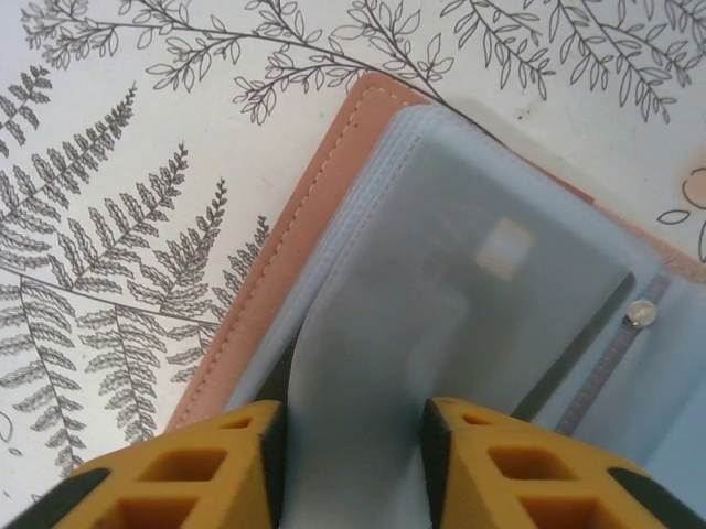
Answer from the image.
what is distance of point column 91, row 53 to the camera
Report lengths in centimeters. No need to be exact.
10 cm, roughly.
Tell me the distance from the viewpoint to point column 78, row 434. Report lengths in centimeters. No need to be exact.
Approximately 11 cm.
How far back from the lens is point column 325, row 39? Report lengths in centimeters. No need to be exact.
Roughly 10 cm.
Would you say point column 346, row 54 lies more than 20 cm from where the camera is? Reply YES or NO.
NO
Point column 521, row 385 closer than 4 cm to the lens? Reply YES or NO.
NO
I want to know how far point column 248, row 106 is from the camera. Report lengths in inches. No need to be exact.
Depth: 4 in.
